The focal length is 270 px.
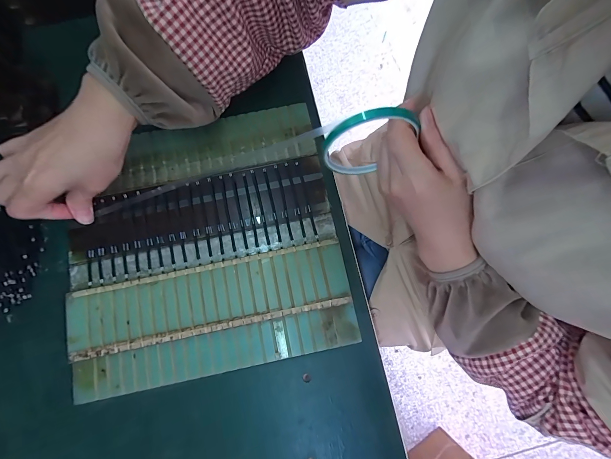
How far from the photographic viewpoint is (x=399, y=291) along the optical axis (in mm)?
396

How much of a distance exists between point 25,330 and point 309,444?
0.290 m

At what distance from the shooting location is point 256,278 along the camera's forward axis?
268mm

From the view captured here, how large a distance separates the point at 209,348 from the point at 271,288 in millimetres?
80

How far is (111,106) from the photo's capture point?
0.225 meters

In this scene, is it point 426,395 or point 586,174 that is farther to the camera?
point 426,395

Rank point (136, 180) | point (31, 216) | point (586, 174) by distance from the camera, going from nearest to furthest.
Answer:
point (586, 174)
point (31, 216)
point (136, 180)

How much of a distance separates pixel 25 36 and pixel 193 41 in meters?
0.263

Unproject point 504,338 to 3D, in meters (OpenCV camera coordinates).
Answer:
(0.172, 0.094, 0.237)

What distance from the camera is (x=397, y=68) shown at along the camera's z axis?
48.08 inches

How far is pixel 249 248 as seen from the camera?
0.910 ft

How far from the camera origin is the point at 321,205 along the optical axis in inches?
11.31

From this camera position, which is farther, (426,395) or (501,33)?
(426,395)

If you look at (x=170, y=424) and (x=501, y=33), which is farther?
(x=170, y=424)

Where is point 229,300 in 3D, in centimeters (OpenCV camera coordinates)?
(-7.3, 6.8, 26.4)

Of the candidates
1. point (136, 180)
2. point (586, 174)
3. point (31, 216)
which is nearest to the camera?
point (586, 174)

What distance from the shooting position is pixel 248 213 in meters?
0.287

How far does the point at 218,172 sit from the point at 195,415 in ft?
0.766

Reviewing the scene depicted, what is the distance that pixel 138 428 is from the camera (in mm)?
247

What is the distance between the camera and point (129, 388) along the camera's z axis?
0.253 meters

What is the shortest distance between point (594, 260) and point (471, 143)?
3.85 inches

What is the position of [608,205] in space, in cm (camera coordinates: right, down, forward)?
(15.9, -1.2, 14.4)

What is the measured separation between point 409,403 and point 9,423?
100.7cm
